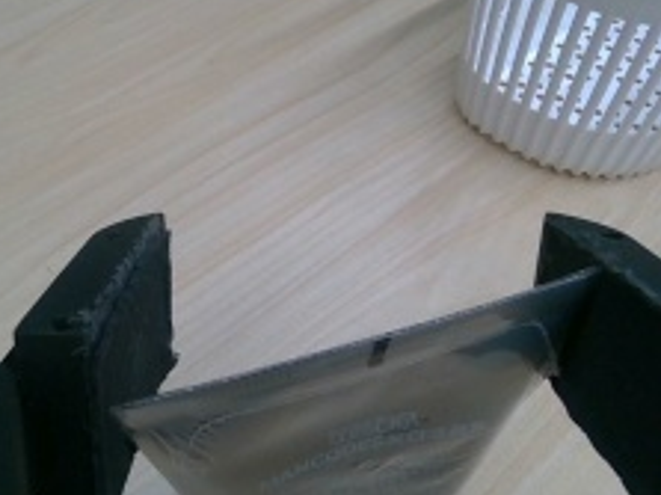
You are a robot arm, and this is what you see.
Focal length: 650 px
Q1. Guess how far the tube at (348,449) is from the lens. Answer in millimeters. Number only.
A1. 80

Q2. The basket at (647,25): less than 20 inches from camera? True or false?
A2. True.

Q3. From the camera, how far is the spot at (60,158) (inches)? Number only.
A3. 11.1

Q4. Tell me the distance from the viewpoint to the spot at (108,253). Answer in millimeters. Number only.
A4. 86

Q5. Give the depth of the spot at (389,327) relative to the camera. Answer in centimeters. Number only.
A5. 24.2

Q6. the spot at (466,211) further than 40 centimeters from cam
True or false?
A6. False.

